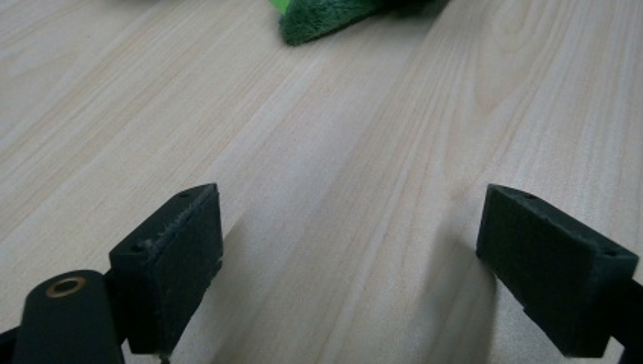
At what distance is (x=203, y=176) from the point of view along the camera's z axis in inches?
4.57

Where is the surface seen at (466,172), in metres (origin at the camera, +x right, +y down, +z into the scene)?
(0.052, -0.004, 0.117)

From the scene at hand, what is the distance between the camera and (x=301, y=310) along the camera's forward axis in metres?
0.096

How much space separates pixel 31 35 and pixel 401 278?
0.191 meters

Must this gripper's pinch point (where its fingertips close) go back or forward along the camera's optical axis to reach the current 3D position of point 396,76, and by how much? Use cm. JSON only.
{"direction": "forward", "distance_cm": 2.5}

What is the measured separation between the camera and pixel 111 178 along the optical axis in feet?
0.380

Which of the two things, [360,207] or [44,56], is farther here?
[44,56]

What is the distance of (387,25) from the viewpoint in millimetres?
153

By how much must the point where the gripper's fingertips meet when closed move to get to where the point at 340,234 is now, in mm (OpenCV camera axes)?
(-4, 9, -7)

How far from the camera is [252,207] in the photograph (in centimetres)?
11.1

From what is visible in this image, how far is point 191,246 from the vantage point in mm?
71

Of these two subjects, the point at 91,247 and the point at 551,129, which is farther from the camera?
the point at 551,129

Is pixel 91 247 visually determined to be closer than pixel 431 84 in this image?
Yes

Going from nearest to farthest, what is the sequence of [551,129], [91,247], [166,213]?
[166,213] < [91,247] < [551,129]

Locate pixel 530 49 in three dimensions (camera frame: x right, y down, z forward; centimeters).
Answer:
(9.3, -6.0, 14.6)

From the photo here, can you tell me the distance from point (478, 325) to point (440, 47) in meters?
0.114

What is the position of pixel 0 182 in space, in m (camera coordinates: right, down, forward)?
(-0.113, 0.000, 0.115)

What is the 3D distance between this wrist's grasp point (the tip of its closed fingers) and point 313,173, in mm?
17

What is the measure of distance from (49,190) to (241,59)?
0.087 metres

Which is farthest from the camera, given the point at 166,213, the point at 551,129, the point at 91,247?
the point at 551,129

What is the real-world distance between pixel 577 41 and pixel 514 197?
12.0 cm

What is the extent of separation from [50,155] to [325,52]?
4.51 inches

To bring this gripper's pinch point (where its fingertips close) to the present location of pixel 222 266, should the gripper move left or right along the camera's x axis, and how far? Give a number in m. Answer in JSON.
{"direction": "left", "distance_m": 0.040}

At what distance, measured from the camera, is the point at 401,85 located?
13.6cm

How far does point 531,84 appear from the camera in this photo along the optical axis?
136mm

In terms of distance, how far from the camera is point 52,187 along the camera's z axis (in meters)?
0.114

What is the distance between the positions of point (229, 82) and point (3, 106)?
0.090m
